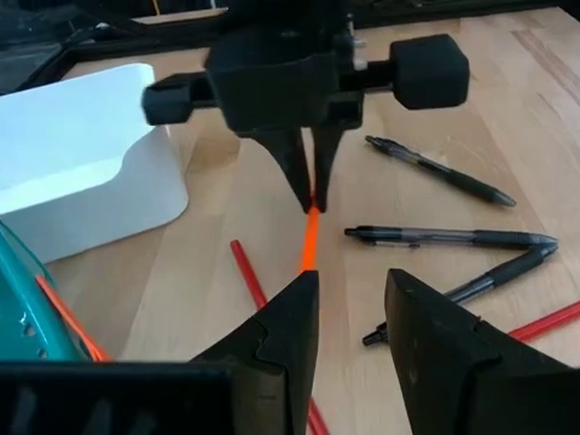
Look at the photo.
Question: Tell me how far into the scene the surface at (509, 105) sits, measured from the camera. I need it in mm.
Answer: 373 mm

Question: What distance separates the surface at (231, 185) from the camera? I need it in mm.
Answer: 348 mm

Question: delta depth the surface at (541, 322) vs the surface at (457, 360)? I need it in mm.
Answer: 150 mm

